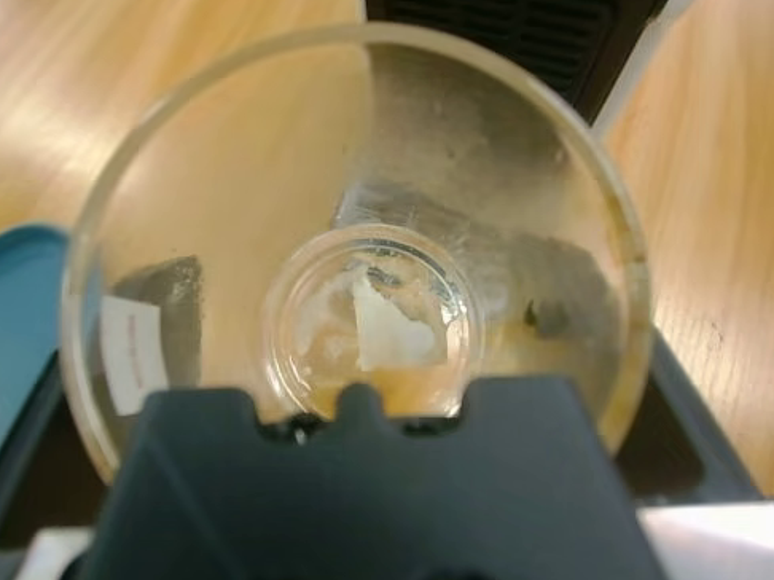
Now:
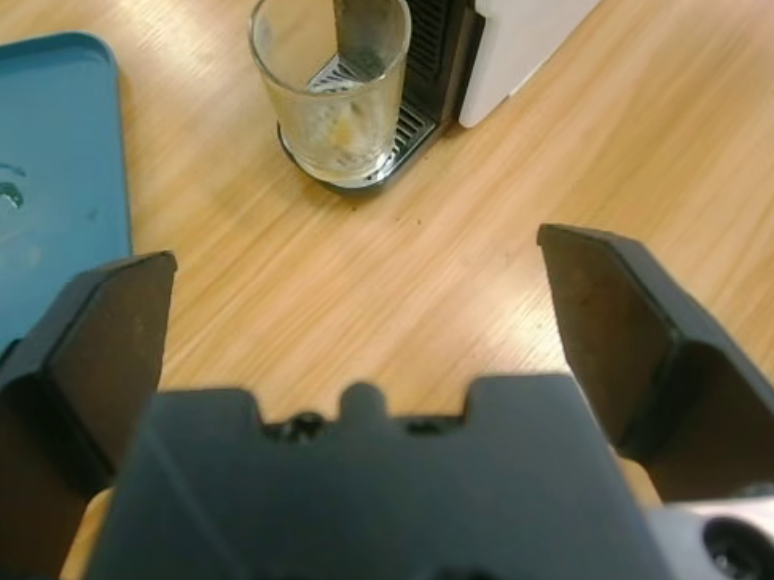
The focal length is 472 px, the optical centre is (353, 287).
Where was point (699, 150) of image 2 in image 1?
out of view
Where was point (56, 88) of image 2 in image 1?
[15, 306]
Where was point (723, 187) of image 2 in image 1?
out of view
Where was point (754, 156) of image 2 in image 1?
out of view
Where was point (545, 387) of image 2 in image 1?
on the gripper
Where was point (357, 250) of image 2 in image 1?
hidden
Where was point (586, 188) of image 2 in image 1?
[761, 201]
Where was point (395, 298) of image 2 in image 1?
hidden
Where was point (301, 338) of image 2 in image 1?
hidden
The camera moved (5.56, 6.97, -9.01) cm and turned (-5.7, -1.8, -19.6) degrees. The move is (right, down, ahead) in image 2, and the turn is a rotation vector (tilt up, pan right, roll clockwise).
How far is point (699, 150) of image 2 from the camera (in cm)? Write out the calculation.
Same point in image 1: out of view, so can't triangulate
Estimated depth ≈ 30.8 cm
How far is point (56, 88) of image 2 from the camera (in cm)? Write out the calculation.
Same point in image 1: (15, 306)
Lens distortion: small
Corrected for the turn = (15, 306) rotated by (5.7, 1.8, 19.6) degrees = (53, 149)
Disparity in y = 149 − 88 = 61 px
Pixels from centre = 149 − 287 = -138 px
Depth = (focal length × move down − pixels from centre × move ahead) ÷ disparity = (472 × 6.97 − (-138) × (-9.01)) ÷ 61 = (3289.84 − 1243.38) ÷ 61 = 2046.46 ÷ 61 = 33.5 cm
